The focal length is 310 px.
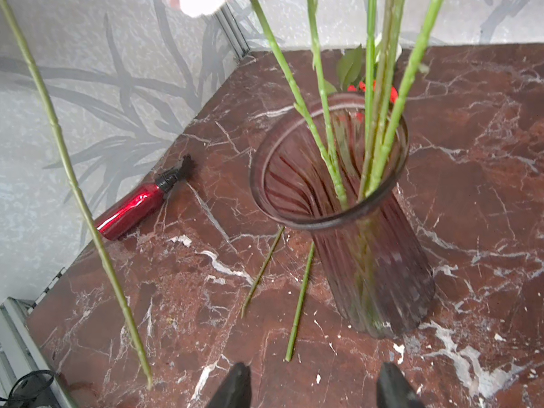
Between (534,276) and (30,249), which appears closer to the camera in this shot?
(534,276)

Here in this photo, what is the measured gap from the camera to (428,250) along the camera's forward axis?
33.0 centimetres

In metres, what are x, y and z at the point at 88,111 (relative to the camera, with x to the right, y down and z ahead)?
(-0.363, -0.175, 0.672)

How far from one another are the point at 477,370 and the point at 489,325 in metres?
0.040

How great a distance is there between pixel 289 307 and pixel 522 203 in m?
0.286

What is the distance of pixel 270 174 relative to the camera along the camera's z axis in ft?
0.674

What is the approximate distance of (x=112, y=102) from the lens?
699 millimetres

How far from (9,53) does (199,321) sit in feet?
1.752

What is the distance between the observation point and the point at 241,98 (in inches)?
27.50

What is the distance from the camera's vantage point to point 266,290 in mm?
401

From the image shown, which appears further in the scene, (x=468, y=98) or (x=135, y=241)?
(x=135, y=241)

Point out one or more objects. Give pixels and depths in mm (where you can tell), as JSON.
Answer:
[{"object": "red spray bottle", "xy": [134, 208], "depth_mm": 580}, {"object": "brown ribbed vase", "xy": [357, 228]}]

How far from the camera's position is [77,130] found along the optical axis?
668mm

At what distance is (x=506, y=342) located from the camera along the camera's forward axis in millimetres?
256

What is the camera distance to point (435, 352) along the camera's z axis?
278 millimetres

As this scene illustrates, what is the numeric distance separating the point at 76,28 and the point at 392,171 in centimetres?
69.9

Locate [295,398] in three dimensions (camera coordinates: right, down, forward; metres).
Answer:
(0.026, 0.185, 0.316)

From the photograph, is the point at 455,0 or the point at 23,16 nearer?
the point at 455,0
